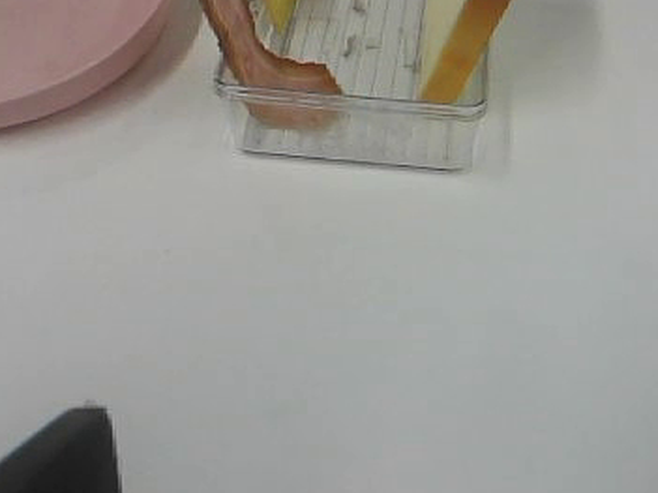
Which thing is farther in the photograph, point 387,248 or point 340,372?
point 387,248

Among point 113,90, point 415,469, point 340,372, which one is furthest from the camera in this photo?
point 113,90

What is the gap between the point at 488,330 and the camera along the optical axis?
0.407 meters

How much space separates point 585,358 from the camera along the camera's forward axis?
39.6cm

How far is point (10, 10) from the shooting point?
544mm

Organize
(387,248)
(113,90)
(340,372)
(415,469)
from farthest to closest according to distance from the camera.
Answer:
1. (113,90)
2. (387,248)
3. (340,372)
4. (415,469)

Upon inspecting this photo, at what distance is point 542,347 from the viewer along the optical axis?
0.401 meters

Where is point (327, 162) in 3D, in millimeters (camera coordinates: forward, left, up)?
(473, 1, 43)

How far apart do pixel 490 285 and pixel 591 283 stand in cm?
4.6

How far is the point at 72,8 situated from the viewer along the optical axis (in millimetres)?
544

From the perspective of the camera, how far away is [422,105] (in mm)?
434

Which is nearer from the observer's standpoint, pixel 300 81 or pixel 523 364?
pixel 523 364

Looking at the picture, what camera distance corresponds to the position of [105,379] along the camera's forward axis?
0.401 meters

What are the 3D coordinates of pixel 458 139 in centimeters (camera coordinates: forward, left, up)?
(45.1, -6.3, 5.2)

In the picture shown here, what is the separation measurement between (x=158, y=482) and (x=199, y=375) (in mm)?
48

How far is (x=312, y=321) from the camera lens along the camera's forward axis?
41.4cm

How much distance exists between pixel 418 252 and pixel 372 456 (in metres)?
0.105

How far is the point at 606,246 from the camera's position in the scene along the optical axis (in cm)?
43.3

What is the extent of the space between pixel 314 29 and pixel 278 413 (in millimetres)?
245

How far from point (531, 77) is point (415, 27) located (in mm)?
77

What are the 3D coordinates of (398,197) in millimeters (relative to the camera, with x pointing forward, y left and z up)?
(457, -34, 24)

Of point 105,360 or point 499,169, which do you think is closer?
point 105,360

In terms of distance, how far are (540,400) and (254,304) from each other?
0.131 meters
